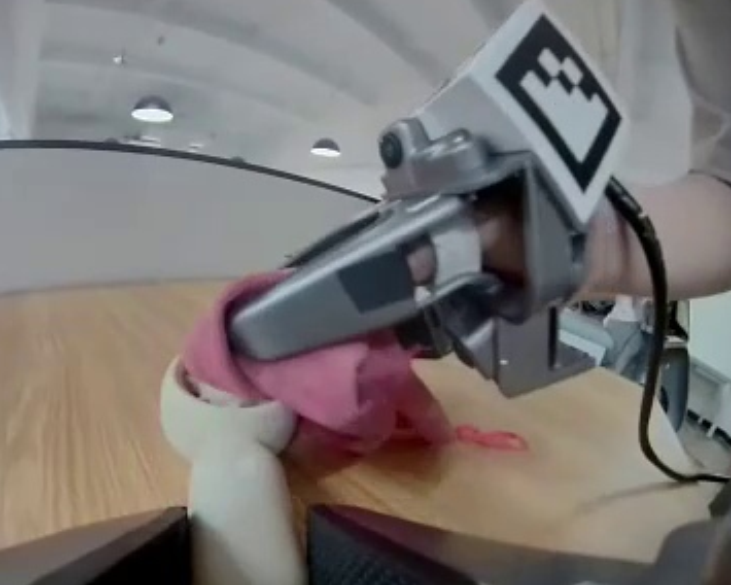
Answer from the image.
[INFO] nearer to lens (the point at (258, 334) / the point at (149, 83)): point at (258, 334)
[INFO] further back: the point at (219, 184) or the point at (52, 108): point at (52, 108)
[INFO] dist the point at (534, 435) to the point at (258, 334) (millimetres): 271
